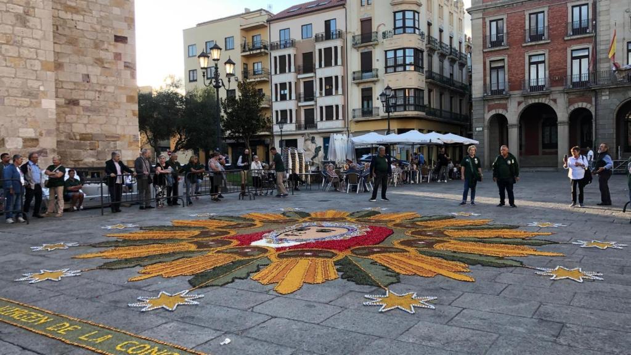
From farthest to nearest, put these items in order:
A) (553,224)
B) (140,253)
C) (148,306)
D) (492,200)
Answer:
(492,200)
(553,224)
(140,253)
(148,306)

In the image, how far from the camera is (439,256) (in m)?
6.08

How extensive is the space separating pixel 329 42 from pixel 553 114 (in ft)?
64.5

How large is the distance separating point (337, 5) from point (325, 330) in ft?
139

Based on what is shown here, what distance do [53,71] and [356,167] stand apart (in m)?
10.7

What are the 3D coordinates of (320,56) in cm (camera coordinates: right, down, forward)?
(43, -1121, 4381)

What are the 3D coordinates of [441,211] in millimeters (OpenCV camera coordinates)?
(2974, 793, 11164)

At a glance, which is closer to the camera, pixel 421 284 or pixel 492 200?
pixel 421 284

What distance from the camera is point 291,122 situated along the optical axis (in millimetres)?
45750

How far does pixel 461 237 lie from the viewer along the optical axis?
24.5 ft

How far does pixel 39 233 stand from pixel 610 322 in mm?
8973

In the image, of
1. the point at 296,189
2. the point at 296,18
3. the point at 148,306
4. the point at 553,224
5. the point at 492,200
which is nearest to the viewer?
the point at 148,306

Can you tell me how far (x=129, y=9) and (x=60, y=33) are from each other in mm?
2594

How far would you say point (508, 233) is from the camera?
779 centimetres

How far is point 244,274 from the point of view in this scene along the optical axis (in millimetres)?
5254

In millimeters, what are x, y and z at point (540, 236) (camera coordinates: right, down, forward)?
(3511, 927, 7375)

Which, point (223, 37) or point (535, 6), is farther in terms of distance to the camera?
point (223, 37)

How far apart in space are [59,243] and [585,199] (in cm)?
1264

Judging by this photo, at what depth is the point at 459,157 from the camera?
47.1 meters

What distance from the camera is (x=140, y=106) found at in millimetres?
42219

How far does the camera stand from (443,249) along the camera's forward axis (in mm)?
6508

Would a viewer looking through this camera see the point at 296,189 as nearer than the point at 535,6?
Yes

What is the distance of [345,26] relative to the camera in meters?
42.5
